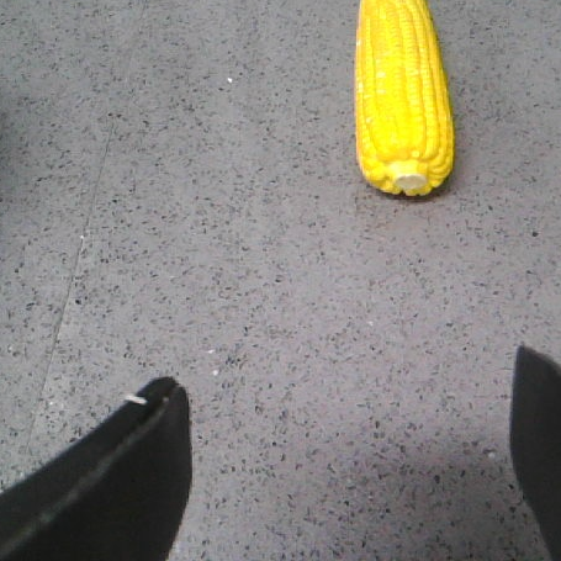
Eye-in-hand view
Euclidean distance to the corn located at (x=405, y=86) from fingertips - 23.5 centimetres.
